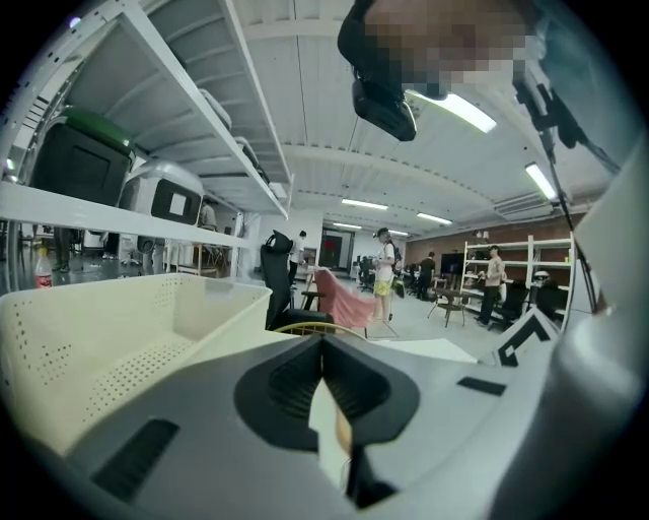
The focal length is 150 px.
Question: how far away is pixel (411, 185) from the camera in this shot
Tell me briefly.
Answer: Looks like 2.92 m.

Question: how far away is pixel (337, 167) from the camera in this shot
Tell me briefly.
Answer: Looks like 2.80 m.

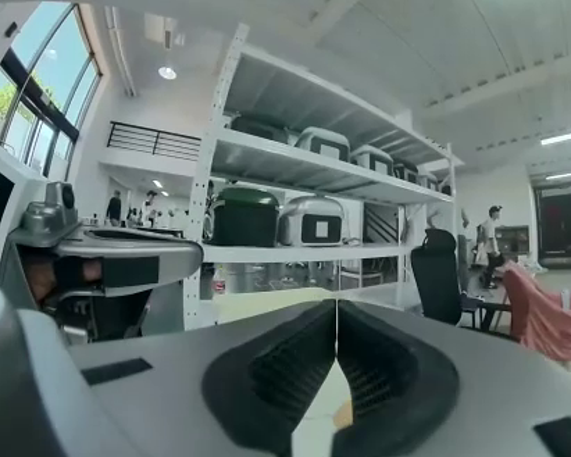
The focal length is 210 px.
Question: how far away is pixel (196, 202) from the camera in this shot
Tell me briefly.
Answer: Looks like 0.69 m.

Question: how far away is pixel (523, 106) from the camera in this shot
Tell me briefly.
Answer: Looks like 1.32 m.

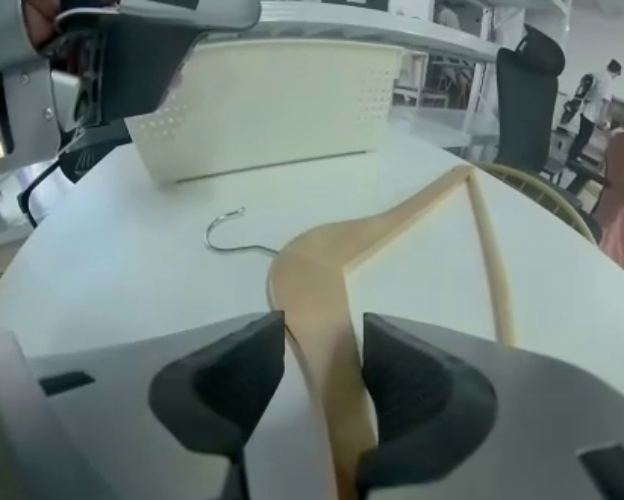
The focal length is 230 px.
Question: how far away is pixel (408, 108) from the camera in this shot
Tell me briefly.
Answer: Looks like 1.23 m.

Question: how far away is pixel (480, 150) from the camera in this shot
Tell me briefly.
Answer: Looks like 0.87 m.

